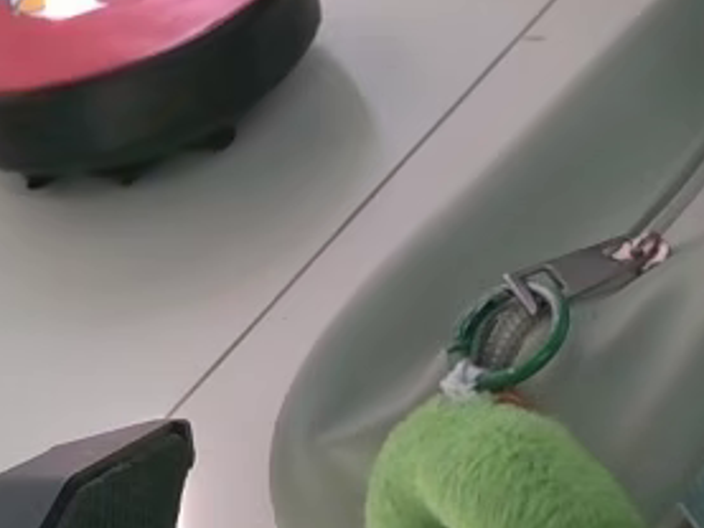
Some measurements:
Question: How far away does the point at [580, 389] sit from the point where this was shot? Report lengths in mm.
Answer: I'd say 144 mm.

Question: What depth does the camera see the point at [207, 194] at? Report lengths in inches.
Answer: 18 in or so.

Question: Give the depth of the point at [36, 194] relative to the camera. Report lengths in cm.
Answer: That's 50 cm.

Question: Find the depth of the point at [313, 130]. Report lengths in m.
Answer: Somewhere near 0.48 m.

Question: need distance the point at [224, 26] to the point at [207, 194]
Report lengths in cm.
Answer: 7 cm

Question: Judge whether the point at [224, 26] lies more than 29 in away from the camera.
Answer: No.

